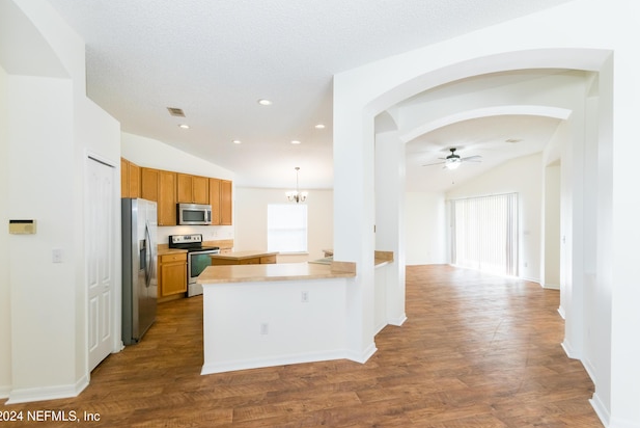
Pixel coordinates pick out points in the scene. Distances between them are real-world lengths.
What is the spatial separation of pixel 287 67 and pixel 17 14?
6.06 feet

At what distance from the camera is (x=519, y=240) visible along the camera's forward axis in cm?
721

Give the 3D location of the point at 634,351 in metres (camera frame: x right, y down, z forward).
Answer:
(2.02, 0.88, 1.89)

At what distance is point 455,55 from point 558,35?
0.65 metres

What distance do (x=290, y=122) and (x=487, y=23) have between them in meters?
2.61

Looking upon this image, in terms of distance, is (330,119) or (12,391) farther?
(330,119)

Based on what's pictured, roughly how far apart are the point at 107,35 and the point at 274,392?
10.4 feet

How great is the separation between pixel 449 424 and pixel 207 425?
5.40 ft

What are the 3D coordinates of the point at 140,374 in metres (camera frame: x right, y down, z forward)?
(-1.64, 1.47, 2.65)

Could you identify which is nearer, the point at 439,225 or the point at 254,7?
the point at 254,7

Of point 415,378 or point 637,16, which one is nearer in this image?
point 637,16

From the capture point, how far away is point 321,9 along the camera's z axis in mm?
2029

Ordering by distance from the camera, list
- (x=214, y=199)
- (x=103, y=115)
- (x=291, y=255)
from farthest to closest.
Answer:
(x=291, y=255), (x=214, y=199), (x=103, y=115)

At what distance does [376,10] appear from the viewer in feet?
6.75

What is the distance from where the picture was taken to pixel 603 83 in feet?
6.98

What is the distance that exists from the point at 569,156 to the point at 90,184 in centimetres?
495

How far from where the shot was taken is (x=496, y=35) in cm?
224

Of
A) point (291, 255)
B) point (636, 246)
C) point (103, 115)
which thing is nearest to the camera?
point (636, 246)

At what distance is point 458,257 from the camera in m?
9.43

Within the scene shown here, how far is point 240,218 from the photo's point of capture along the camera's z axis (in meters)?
8.48

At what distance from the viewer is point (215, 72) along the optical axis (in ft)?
9.35

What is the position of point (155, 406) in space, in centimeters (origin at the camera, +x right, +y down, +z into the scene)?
(-124, 144, 217)

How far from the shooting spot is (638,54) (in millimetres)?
1886
